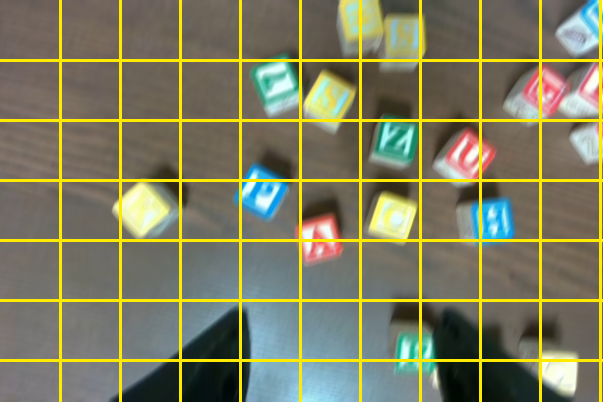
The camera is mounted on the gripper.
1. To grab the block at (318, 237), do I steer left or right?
left
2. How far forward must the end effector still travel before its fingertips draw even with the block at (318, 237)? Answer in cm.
15.6
